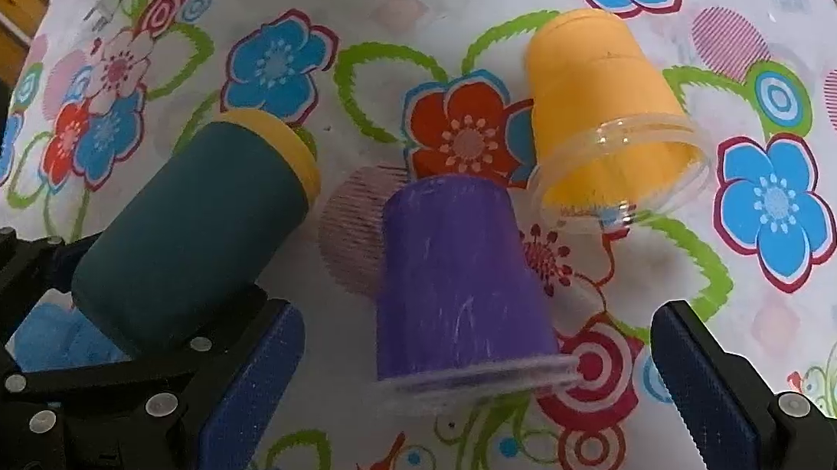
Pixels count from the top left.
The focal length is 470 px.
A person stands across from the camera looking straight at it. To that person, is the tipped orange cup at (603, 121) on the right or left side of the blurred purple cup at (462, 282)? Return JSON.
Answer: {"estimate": "left"}
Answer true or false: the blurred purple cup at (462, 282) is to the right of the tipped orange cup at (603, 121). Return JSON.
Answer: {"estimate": "false"}
